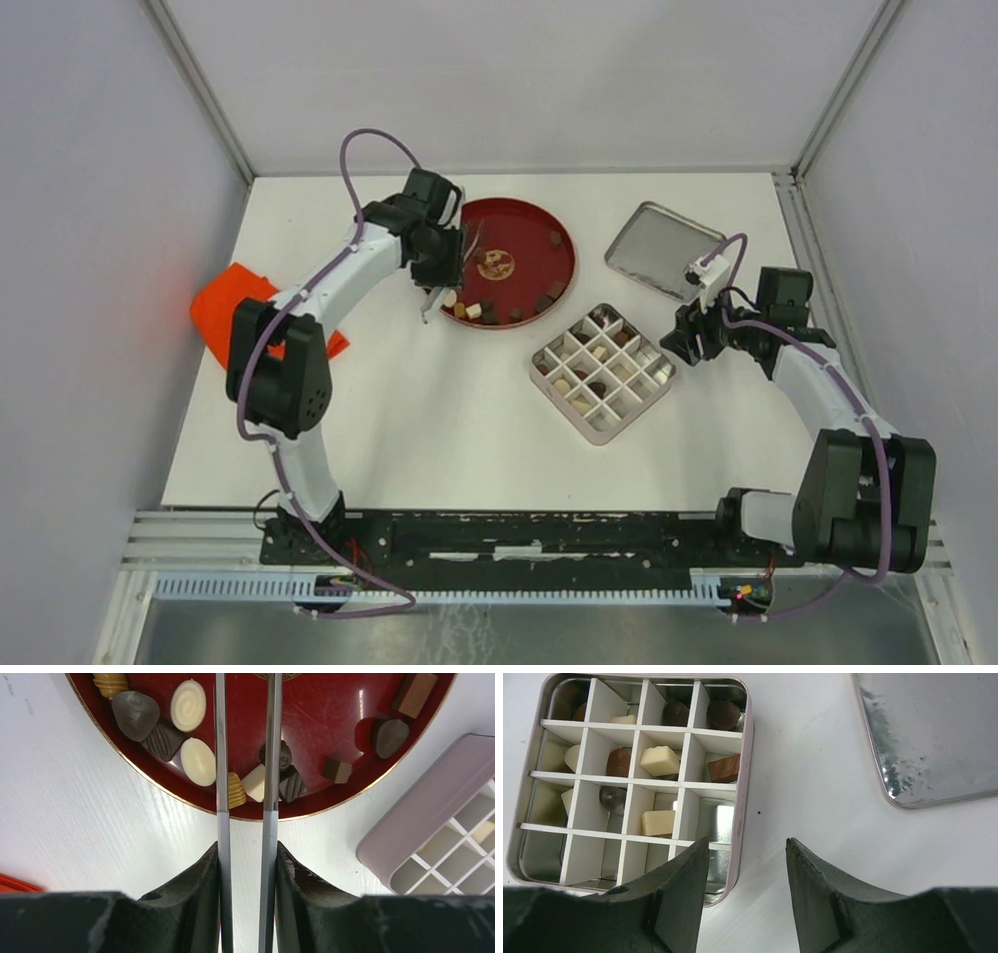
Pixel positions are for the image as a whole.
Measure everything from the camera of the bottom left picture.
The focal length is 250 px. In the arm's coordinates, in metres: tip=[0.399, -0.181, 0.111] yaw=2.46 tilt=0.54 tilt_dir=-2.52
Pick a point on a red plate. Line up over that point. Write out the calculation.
Red plate: pixel (327, 708)
Spot straight below the gripper: (235, 806)
Offset right in the image ≈ 0.086 m
Offset up in the image ≈ 0.079 m
Image right, in the arm's axes = (cos(yaw), sin(yaw)) = (cos(2.46), sin(2.46)) = (-0.777, 0.630)
Image up, in the arm's axes = (-sin(yaw), cos(yaw)) = (-0.630, -0.777)
Move = offset right × image right + offset up × image up = 0.086 × (-0.777, 0.630) + 0.079 × (-0.630, -0.777) = (-0.117, -0.007) m
Goal = tip + move = (0.399, -0.181) + (-0.117, -0.007) = (0.282, -0.188) m
Distance to move = √((-0.117)² + (-0.007)²) = 0.117 m
Already lined up (within 0.02 m)? 0.117 ≥ 0.02, so no
